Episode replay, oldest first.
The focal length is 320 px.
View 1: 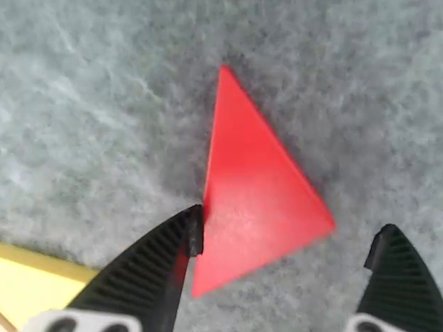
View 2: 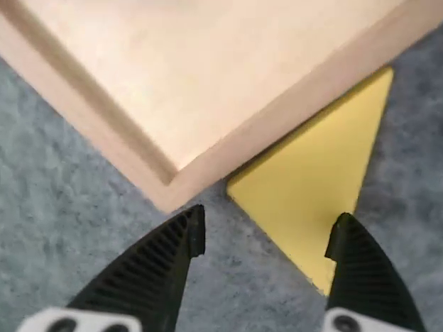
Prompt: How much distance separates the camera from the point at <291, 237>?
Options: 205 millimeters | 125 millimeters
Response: 125 millimeters

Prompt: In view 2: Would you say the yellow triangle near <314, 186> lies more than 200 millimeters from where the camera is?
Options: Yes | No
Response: No

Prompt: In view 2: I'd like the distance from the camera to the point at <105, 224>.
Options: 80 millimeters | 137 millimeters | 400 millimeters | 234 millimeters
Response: 137 millimeters

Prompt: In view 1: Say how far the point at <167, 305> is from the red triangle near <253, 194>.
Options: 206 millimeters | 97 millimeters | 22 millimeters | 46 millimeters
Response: 46 millimeters

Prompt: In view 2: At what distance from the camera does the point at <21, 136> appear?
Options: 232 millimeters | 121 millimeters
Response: 121 millimeters

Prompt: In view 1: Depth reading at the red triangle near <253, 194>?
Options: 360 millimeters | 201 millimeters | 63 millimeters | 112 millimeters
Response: 112 millimeters

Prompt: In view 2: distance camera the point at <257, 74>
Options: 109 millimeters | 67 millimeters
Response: 109 millimeters

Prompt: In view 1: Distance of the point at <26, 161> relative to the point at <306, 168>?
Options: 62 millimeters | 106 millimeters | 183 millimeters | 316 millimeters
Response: 106 millimeters

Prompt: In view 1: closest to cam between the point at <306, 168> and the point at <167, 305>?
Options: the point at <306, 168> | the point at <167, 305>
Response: the point at <167, 305>

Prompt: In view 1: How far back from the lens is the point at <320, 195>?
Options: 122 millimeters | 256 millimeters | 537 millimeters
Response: 122 millimeters

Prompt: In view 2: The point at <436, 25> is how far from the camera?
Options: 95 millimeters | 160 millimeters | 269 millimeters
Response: 95 millimeters

